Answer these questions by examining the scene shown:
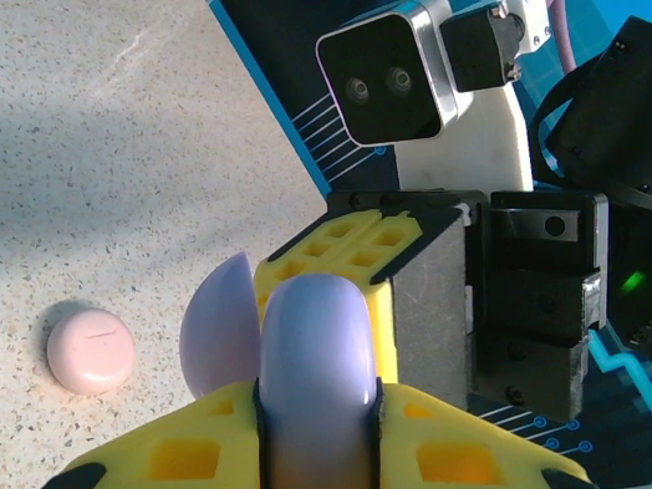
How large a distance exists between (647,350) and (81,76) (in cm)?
42.6

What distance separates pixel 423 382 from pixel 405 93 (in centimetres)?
8.9

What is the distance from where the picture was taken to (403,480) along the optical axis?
0.200ft

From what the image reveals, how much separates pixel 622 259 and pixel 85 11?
47.1 cm

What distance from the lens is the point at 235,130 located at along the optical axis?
0.57 metres

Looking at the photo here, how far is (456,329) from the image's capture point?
0.14m

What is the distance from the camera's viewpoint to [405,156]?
181 mm

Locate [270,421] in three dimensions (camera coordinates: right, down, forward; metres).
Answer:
(-0.009, 0.028, 0.077)

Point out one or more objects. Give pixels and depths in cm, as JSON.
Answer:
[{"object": "open purple case", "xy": [315, 336], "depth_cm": 7.8}]

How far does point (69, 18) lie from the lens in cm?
41.2

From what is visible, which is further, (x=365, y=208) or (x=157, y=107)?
(x=157, y=107)

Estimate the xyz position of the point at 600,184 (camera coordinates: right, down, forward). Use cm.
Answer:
(10.7, -2.3, 18.9)

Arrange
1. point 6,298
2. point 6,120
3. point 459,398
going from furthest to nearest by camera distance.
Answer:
point 6,120
point 6,298
point 459,398

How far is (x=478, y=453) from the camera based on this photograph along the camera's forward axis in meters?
0.07

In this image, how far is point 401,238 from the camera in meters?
0.14

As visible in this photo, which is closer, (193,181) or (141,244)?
(141,244)

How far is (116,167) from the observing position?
1.225 feet

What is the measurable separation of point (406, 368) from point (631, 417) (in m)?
0.70
